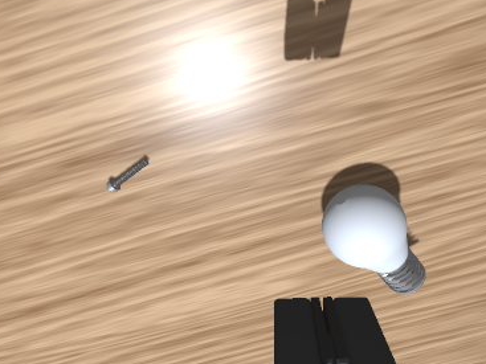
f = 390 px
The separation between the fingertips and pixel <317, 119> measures 139 mm.
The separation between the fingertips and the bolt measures 163 mm.
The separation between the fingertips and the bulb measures 114 mm.
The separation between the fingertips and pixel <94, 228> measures 190 mm.
